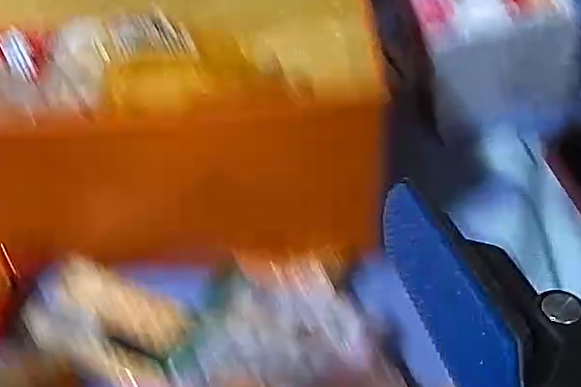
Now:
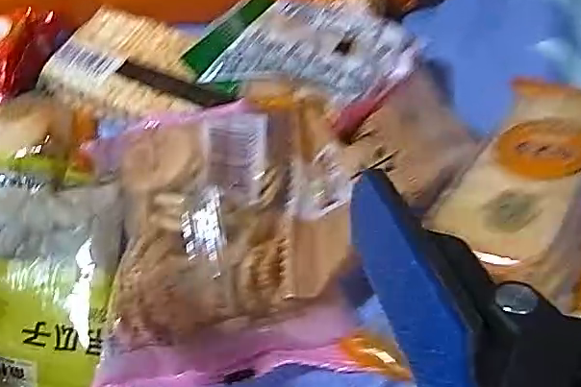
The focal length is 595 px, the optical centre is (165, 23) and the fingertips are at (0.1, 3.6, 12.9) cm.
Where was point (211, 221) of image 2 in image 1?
out of view
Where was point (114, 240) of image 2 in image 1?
out of view
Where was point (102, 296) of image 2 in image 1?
out of view
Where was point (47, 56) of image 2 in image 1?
[31, 312]
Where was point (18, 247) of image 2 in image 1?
out of view
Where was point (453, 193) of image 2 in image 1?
out of view
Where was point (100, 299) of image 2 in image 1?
out of view
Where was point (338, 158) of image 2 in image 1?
out of view
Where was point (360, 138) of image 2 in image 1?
out of view
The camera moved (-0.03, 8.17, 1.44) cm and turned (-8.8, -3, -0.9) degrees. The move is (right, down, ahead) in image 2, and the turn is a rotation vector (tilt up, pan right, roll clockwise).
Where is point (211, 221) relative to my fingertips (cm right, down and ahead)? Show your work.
Same point in image 1: out of view, so can't triangulate
Estimated depth ≈ 17.3 cm
Right of the camera ≈ 1.4 cm
Down from the camera ≈ 6.0 cm
Offset = (right, down, depth) − fingertips = (1.4, 6.0, 17.3) − (0.1, 3.6, 12.9) = (1.3, 2.4, 4.4) cm
Would the fingertips close on that exact spot? no
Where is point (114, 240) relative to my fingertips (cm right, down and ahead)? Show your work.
Same point in image 1: out of view, so can't triangulate
Estimated depth ≈ 19.2 cm
Right of the camera ≈ -1.7 cm
Down from the camera ≈ 7.4 cm
Offset = (right, down, depth) − fingertips = (-1.7, 7.4, 19.2) − (0.1, 3.6, 12.9) = (-1.8, 3.8, 6.3) cm
Would the fingertips close on that exact spot? no
